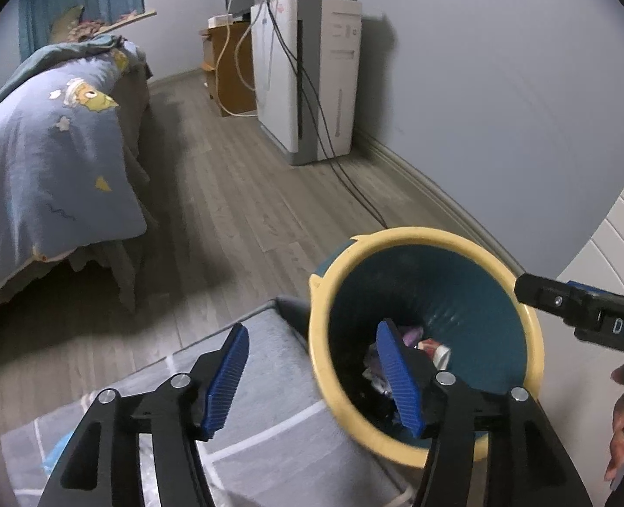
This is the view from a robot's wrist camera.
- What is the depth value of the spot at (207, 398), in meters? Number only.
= 0.067
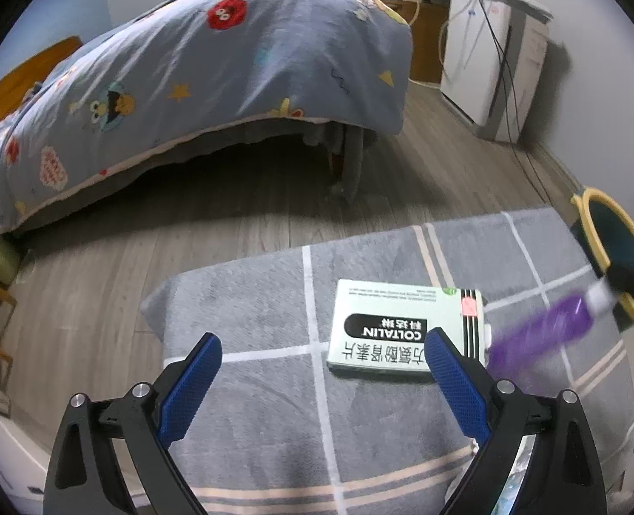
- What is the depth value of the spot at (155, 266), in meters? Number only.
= 0.544
